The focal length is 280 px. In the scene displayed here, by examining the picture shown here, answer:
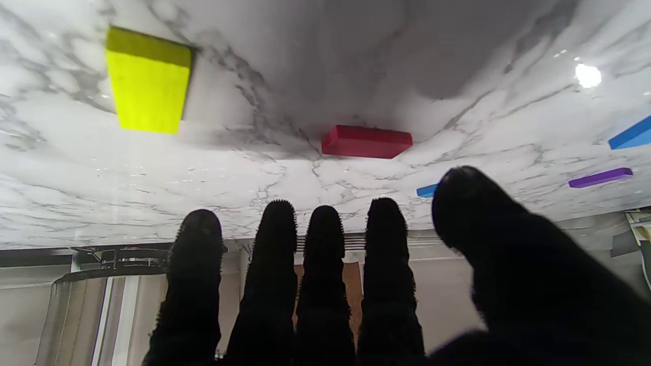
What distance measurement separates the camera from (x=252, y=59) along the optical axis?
0.084 metres

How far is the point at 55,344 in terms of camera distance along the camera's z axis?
46.5cm

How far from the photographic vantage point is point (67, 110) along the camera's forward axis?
9.9cm

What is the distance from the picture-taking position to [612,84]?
114 mm

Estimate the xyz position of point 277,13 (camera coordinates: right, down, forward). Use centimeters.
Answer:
(-1.0, -4.3, 6.9)

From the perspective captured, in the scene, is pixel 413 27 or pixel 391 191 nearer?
pixel 413 27

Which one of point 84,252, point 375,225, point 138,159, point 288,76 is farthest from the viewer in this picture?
point 84,252

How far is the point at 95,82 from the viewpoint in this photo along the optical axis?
0.086 meters

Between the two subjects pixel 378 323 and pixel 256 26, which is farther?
pixel 378 323

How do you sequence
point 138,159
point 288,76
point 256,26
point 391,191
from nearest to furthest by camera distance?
point 256,26
point 288,76
point 138,159
point 391,191

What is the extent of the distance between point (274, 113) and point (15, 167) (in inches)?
5.60

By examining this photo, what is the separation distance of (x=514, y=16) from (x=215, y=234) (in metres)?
0.115

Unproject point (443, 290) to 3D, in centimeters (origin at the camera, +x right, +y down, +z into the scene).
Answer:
(30.5, 25.2, 67.4)

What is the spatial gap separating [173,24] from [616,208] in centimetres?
87.9

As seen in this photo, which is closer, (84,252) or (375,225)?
(375,225)

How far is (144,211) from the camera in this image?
0.260 meters

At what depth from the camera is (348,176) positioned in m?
0.212

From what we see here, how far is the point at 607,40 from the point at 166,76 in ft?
0.452

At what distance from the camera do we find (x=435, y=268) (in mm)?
690

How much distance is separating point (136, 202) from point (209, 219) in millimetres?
165

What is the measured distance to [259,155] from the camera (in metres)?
0.156

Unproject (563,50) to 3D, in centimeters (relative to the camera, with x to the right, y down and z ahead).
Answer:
(8.2, -4.5, 9.1)

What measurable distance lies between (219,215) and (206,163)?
0.169 m
